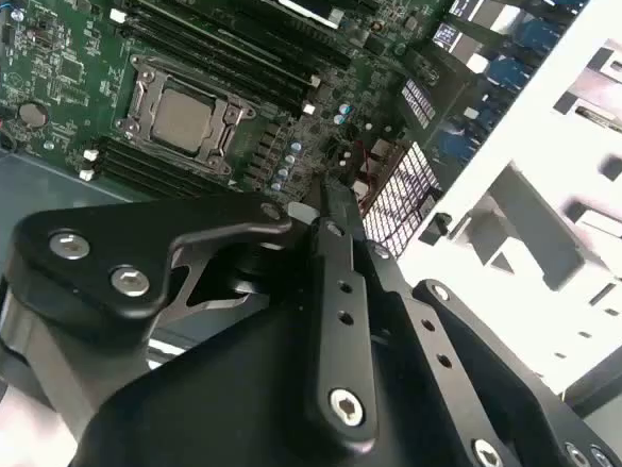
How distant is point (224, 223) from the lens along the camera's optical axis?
3.98 inches

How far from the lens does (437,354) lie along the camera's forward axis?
0.09 m

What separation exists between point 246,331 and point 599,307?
51.6 cm

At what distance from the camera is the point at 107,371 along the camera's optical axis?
2.70 inches

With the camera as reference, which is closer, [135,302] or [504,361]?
[135,302]

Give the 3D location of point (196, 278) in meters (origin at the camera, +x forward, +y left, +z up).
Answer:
(0.100, 0.027, -0.011)

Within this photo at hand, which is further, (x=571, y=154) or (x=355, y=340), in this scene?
(x=571, y=154)

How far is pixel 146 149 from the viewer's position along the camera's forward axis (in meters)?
0.35

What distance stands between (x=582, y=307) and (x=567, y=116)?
250mm

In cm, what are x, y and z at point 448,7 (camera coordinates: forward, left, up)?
(29.1, -9.6, 15.8)

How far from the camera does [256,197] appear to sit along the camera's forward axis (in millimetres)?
119

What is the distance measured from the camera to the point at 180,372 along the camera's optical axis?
67mm

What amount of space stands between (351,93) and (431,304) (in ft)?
0.81

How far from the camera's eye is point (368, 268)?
12.1 cm

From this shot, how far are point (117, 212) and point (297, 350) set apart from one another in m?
0.05

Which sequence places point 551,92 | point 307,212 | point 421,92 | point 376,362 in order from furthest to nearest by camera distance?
point 421,92 > point 551,92 > point 307,212 > point 376,362

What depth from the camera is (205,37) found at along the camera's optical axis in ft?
0.99

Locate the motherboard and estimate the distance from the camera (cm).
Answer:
(69, 66), 31.7 cm
